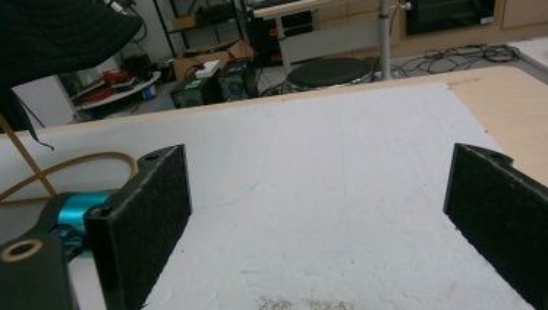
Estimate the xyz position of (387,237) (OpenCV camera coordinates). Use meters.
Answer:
(0.069, 0.051, 0.193)

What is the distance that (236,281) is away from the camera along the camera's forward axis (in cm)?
19.1

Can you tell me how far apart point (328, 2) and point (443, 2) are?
142.6cm

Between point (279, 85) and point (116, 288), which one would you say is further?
point (279, 85)

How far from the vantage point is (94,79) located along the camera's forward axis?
108.71 inches

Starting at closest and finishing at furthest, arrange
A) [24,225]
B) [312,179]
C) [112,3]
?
[312,179], [24,225], [112,3]

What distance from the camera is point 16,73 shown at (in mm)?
162

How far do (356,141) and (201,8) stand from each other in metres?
3.168

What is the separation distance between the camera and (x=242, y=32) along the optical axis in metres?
2.937

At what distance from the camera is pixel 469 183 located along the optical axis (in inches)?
3.50

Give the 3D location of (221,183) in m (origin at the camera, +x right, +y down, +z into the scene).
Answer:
(-0.045, 0.025, 0.282)

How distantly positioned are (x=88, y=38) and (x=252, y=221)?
163mm

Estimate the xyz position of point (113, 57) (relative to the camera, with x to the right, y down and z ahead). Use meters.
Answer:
(-1.496, -0.911, 2.991)

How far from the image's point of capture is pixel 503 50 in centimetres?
209.6

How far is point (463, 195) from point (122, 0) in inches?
132.05

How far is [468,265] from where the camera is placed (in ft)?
0.543

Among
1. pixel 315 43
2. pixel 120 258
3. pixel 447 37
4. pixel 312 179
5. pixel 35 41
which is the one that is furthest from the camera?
pixel 447 37

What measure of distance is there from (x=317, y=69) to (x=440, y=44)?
1630 millimetres

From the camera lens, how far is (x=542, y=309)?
6.5 cm

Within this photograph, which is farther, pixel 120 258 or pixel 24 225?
pixel 24 225

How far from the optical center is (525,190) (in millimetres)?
69

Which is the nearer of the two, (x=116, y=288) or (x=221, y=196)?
(x=116, y=288)

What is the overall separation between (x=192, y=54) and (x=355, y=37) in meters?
1.508
